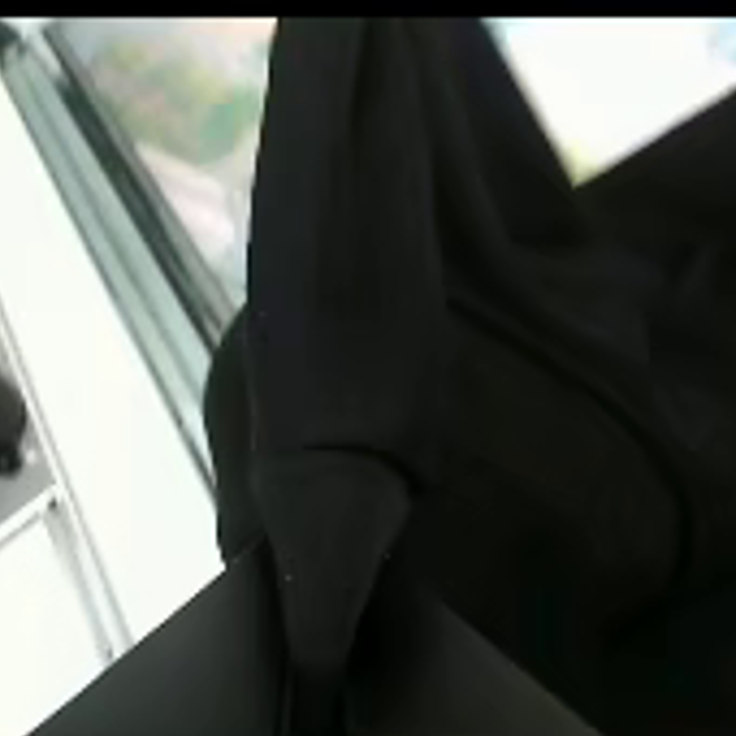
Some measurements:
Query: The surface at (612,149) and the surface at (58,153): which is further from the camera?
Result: It would be the surface at (58,153).
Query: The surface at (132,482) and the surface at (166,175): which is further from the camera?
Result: It would be the surface at (166,175).
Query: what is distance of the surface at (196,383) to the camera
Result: It's roughly 63 centimetres from the lens.
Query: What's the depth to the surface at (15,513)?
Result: The depth is 63 centimetres.
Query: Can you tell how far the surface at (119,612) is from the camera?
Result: Looks like 55 centimetres.
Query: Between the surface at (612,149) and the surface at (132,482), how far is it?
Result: Around 34 centimetres.
